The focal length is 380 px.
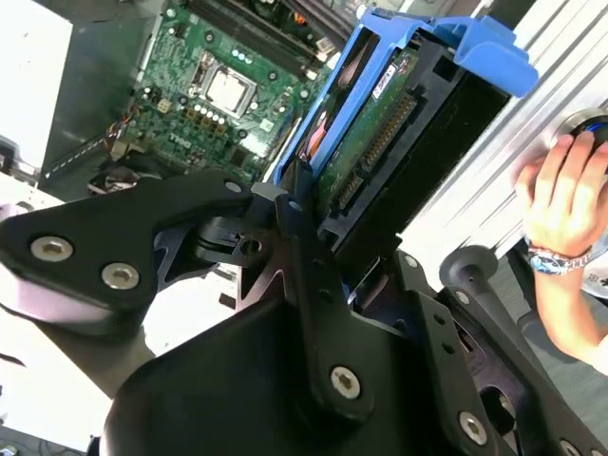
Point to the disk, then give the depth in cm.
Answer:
(375, 128), 11.4 cm

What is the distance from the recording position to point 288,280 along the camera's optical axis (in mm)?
87

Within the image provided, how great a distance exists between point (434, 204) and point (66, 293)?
48.2 centimetres

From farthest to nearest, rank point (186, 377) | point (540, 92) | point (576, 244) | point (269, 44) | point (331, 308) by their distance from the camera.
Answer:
point (576, 244)
point (540, 92)
point (269, 44)
point (331, 308)
point (186, 377)

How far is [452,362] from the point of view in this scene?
0.082 metres

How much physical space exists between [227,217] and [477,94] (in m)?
0.076

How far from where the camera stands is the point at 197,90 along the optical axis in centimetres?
41.4

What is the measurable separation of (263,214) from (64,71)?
0.843 ft

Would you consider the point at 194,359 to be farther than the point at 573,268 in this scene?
No

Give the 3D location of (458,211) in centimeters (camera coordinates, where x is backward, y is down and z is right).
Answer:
(-49.6, -1.9, 20.5)

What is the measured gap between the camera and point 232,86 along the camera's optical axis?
40.7 centimetres

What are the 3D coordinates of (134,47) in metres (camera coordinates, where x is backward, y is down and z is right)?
(-0.378, -0.181, -0.172)

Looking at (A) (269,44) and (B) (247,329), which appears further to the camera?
(A) (269,44)

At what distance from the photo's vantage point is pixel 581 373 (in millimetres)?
2142

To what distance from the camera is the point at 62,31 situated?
26.4 cm

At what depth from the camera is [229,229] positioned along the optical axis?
11.5 centimetres

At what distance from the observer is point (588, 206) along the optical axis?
1.320ft

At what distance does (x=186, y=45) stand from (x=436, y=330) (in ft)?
1.328
